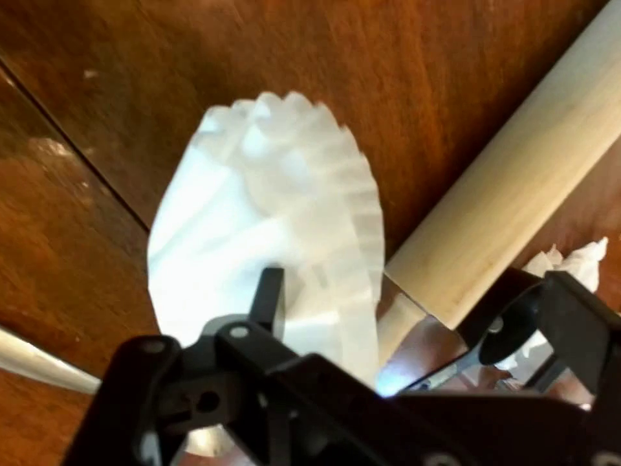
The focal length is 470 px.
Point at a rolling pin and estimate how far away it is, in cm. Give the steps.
Location: (550, 167)
Opposite edges: (498, 132), (569, 193)
Size in pixels = sqrt((569 - 498)^2 + (193 - 132)^2) = 94 px
Actual size ≈ 5.6 cm
Depth = focal length * actual size / size in pixels = 470 * 5.6 / 94 = 28.0 cm
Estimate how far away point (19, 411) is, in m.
0.218
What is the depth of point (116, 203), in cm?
19.7
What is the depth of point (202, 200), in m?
0.162
